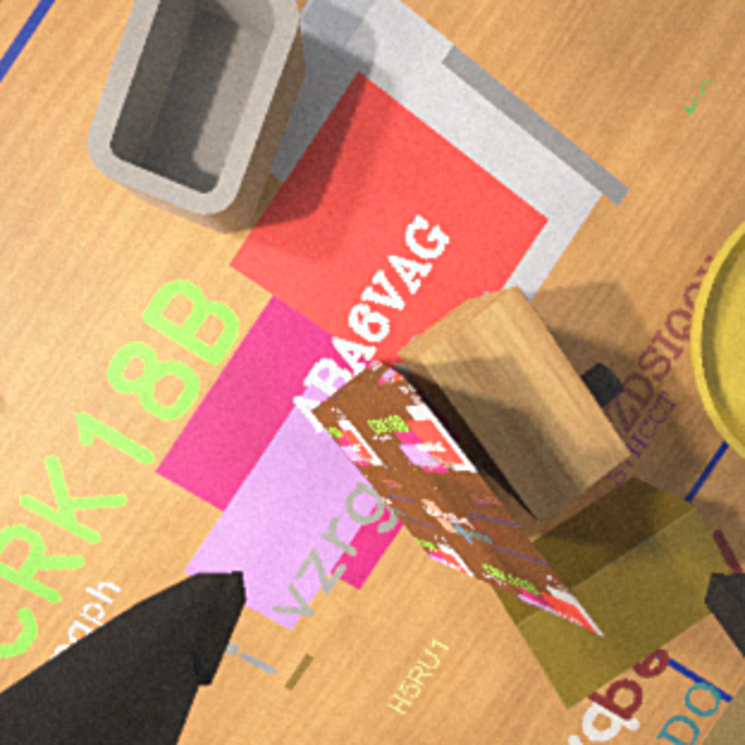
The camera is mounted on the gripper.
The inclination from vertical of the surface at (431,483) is 20 degrees.
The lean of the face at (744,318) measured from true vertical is 90 degrees.
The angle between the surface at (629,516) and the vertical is 0 degrees.
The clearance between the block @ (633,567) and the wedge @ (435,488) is 20 millimeters.
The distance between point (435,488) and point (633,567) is 86 millimeters.
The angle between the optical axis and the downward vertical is 5 degrees.
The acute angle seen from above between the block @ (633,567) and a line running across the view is 31 degrees.
